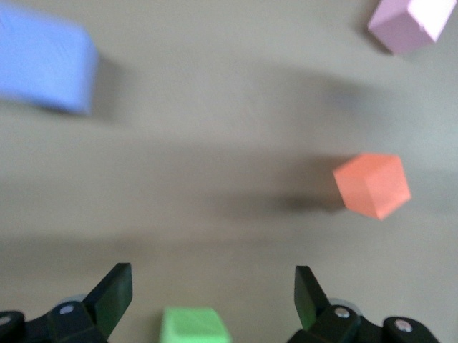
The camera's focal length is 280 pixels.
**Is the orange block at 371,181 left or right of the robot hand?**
Right

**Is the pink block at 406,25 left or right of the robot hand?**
Right

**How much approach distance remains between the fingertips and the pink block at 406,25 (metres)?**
0.199 metres

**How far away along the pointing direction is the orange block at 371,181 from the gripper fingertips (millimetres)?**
177 millimetres

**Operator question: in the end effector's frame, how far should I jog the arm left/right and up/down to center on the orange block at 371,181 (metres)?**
0.181 metres right, then 0.038 metres up

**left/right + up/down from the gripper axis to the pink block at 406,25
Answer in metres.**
0.227 metres right, then 0.232 metres up

